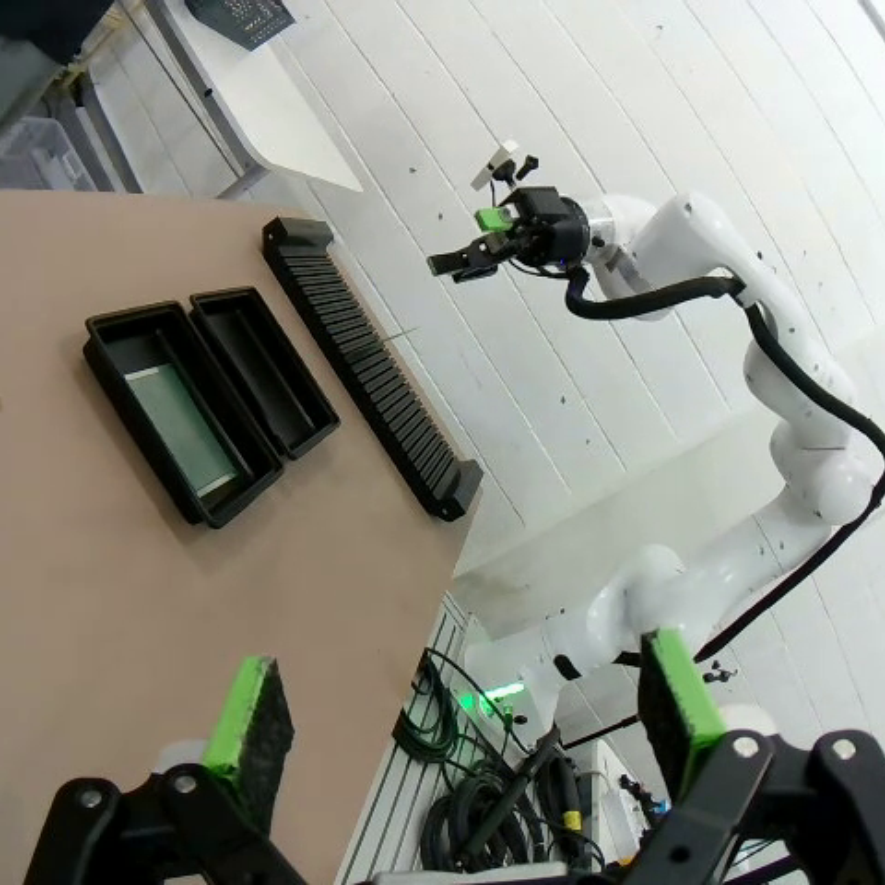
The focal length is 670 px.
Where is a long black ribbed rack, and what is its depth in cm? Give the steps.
Location: (367, 362)
Edge pixels: (281, 219), (467, 514)
Apparent span = sqrt((467 - 281)**2 + (514 - 219)**2) = 349 px
Physical span ~ 47.0 cm
Distance = focal length * physical span / apparent span = 670 * 47.0 / 349 = 90.2 cm
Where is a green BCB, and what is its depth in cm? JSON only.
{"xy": [187, 421], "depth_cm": 53.0}
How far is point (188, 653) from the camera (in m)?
0.41
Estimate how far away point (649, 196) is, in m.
1.83
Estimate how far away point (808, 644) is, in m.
2.06
